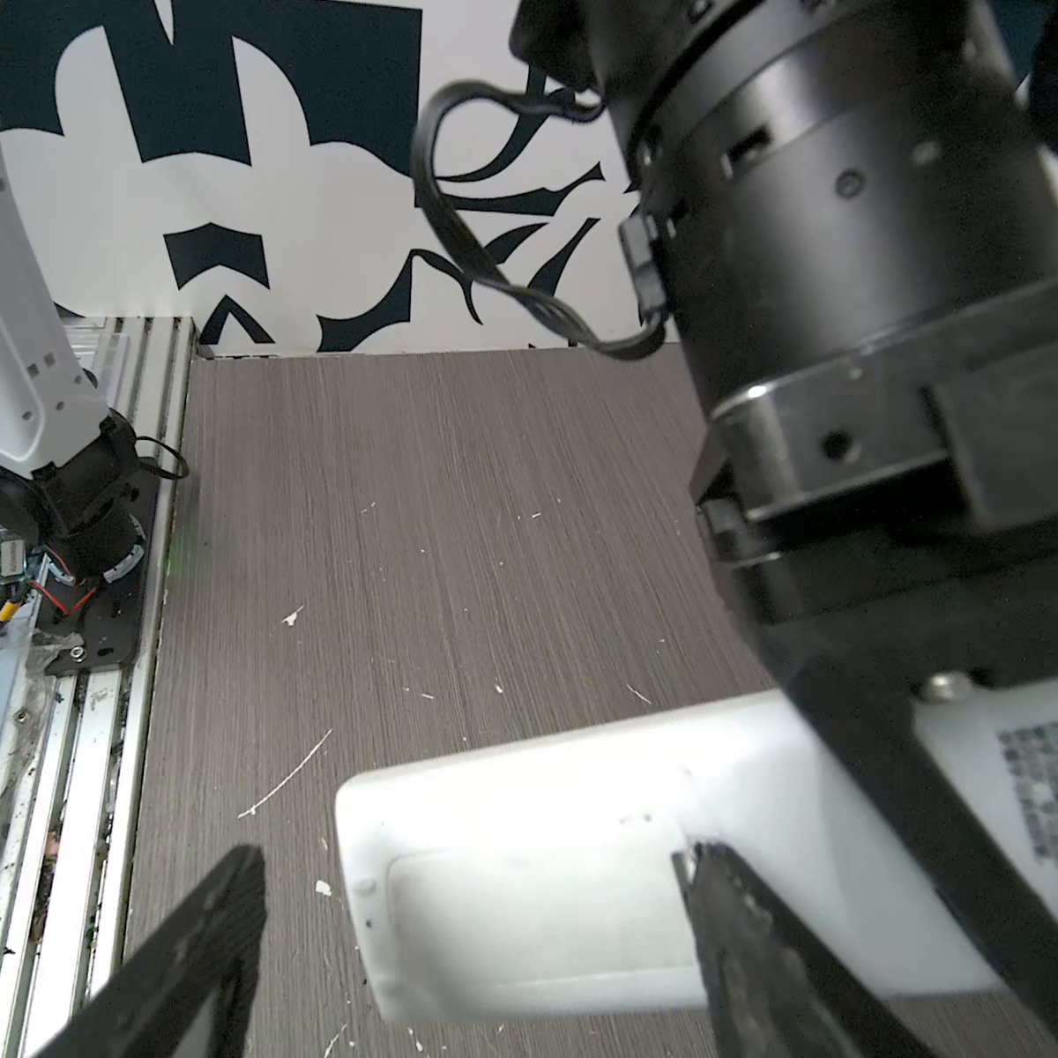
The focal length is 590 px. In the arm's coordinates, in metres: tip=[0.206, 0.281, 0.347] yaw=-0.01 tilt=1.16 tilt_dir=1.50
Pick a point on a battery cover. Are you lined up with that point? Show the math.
Battery cover: at (527, 915)
Where the gripper would land if it went straight down: (464, 903)
Gap right in the image ≈ 0.012 m
Gap up in the image ≈ -0.002 m
Image right, in the arm's axes = (cos(yaw), sin(yaw)) = (cos(-0.01), sin(-0.01)) = (1.000, -0.010)
Image up, in the arm's axes = (-sin(yaw), cos(yaw)) = (0.010, 1.000)
Move = gap right × image right + gap up × image up = 0.012 × (1.000, -0.010) + (-0.002) × (0.010, 1.000) = (0.012, -0.002) m
Goal = tip + move = (0.206, 0.281) + (0.012, -0.002) = (0.218, 0.279) m
Distance to move = √(0.012² + (-0.002)²) = 0.012 m
Lined up (within 0.02 m)? 0.012 < 0.02, so yes
